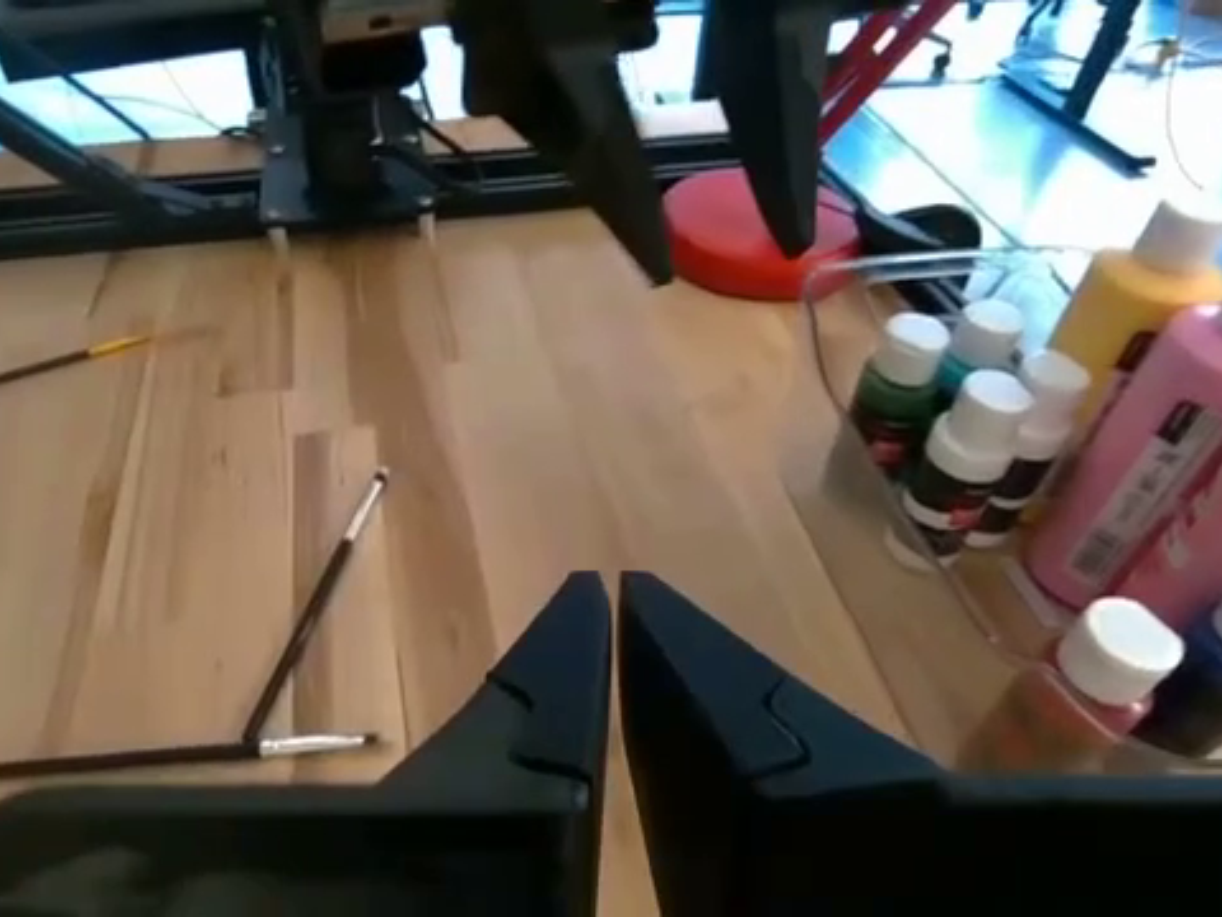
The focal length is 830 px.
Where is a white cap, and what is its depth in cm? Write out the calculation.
Position in the image: (1118, 653)
Endpoints: (1084, 691), (1151, 614)
Apparent size = sqrt((1151 - 1084)**2 + (691 - 614)**2) = 102 px
Physical size ~ 3.1 cm
Depth = focal length * physical size / apparent size = 830 * 3.1 / 102 = 25.2 cm
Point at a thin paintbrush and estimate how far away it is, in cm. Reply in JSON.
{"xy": [115, 345], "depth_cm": 50.7}
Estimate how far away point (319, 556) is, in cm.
39.5
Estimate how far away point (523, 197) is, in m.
0.633
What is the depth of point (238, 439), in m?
0.452
